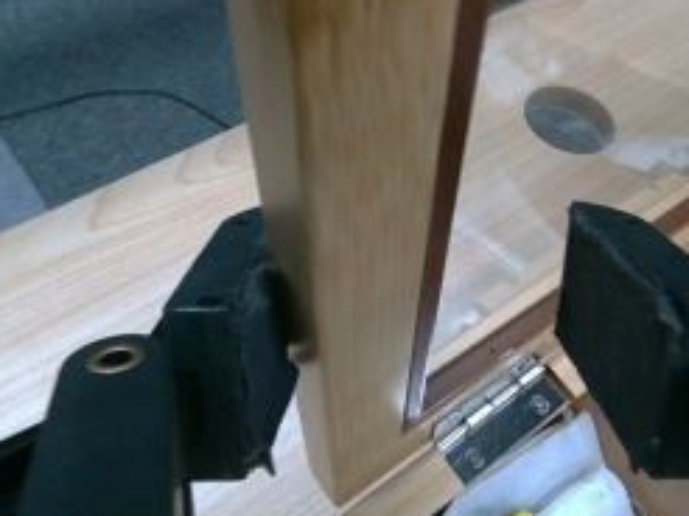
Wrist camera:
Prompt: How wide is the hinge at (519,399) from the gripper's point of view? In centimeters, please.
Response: 1.6 cm

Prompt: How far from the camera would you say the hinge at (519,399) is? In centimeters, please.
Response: 15.8 cm

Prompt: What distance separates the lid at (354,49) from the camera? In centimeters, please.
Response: 5.9 cm

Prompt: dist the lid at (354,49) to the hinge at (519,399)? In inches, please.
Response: 4.7 in

